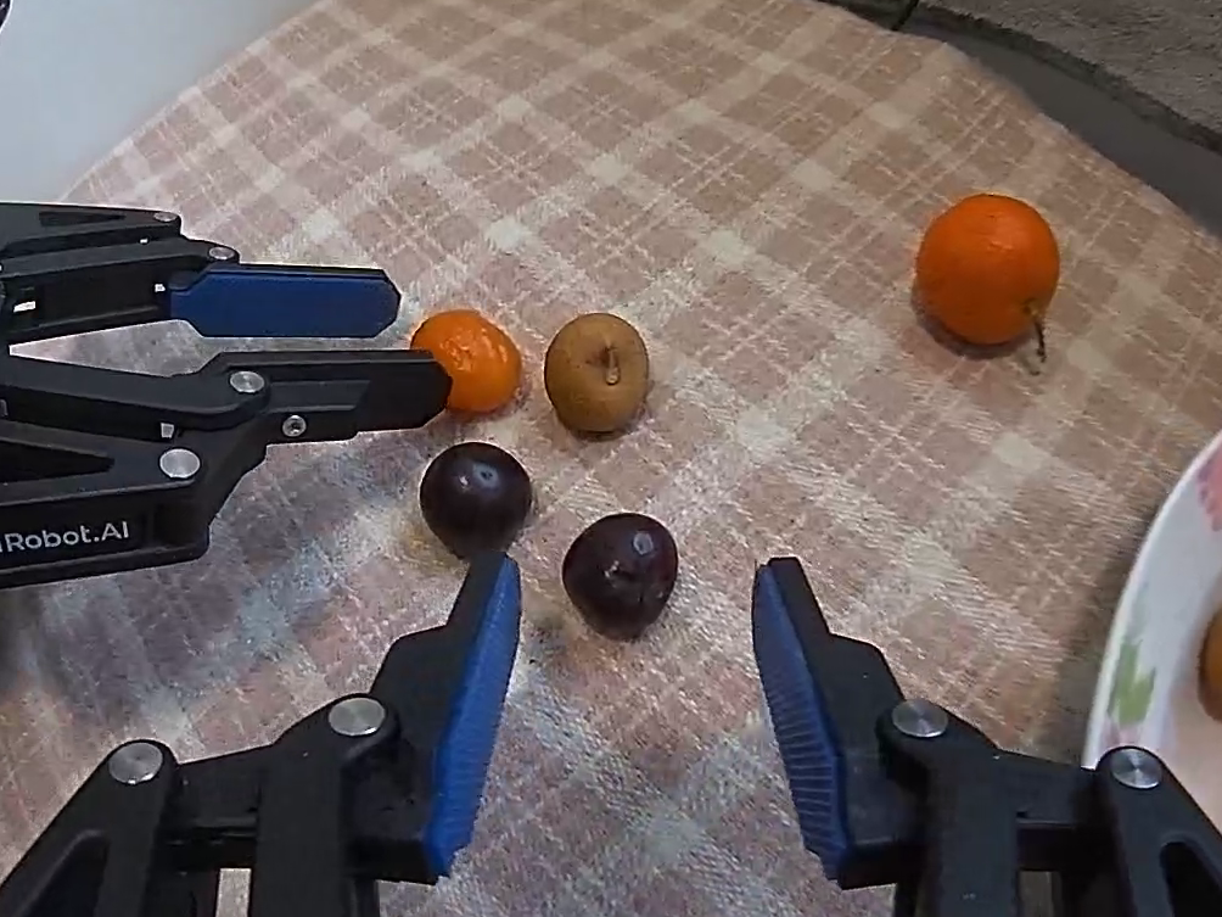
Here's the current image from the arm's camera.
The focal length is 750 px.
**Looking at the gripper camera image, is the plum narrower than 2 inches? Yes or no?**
Yes

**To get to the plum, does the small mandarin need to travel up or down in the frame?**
down

